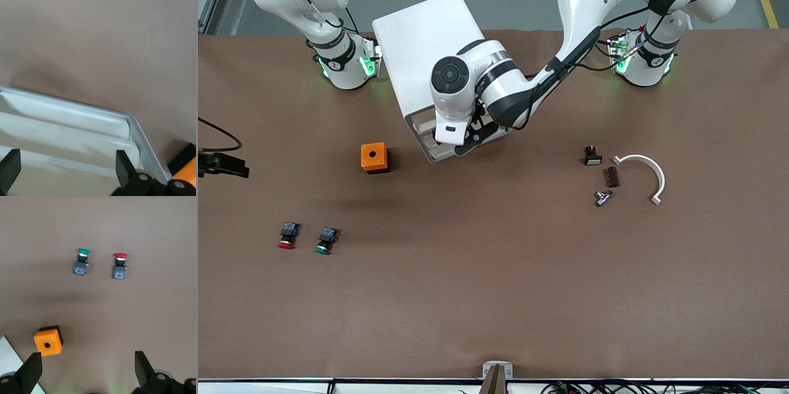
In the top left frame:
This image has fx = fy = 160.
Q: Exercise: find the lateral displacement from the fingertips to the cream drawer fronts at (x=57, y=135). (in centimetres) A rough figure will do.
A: left by 2 centimetres
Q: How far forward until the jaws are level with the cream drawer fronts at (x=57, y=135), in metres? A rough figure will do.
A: about 0.09 metres
